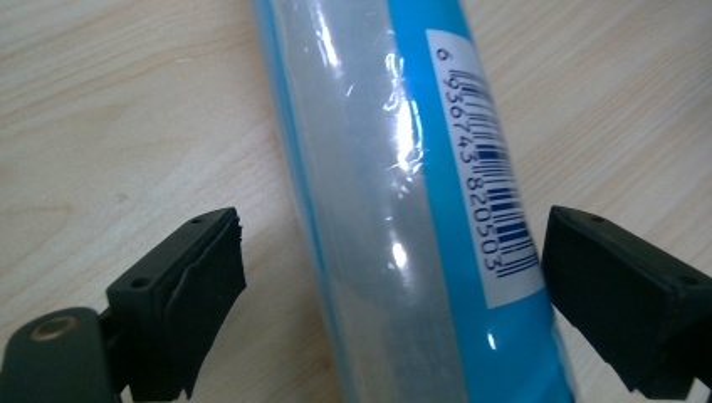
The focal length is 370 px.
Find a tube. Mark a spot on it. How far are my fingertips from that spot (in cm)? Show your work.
Where the fingertips would meet: pixel (387, 225), depth ≈ 11.4 cm
Tube: pixel (395, 183), depth ≈ 7.5 cm
Ahead = object depth − fingertip depth = 7.5 − 11.4 = -3.9 cm
Right of the fingertips ≈ -0.2 cm
Down from the fingertips ≈ -1.1 cm
Straight-line distance = √(ahead² + right² + down²) = √((-3.9)² + (-0.2)² + (-1.1)²) = 4.1 cm
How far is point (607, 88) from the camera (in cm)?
16.3
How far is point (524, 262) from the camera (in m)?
0.078
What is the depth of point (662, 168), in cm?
16.2
